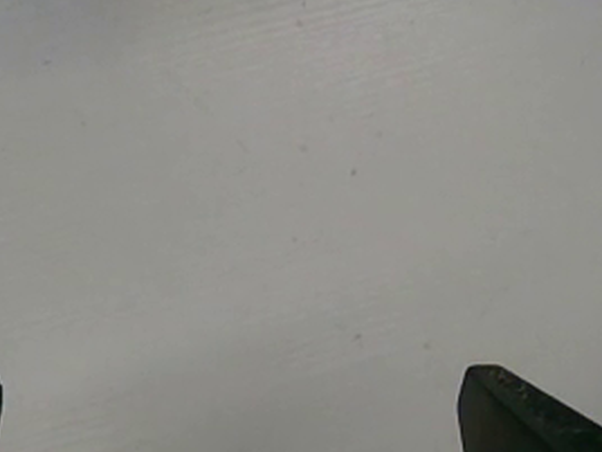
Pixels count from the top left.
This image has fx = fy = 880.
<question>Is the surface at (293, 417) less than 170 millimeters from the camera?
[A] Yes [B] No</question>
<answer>B</answer>
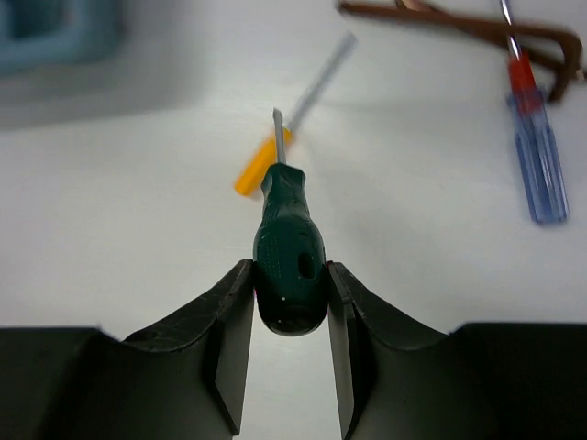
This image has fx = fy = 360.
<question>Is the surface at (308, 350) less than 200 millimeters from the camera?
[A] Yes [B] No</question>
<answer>B</answer>
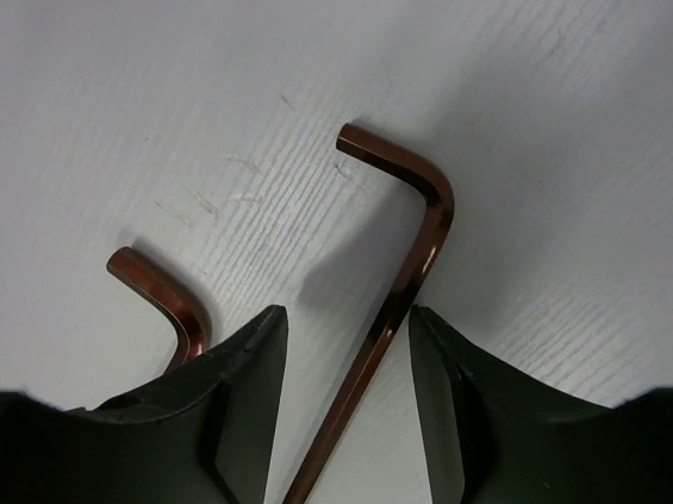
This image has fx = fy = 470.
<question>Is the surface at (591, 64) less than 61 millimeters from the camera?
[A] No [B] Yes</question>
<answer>A</answer>
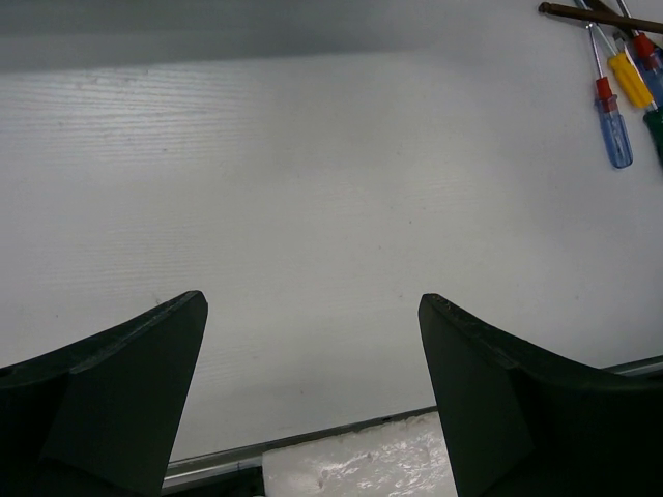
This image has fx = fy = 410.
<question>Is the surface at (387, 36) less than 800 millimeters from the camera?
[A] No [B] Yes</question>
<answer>B</answer>
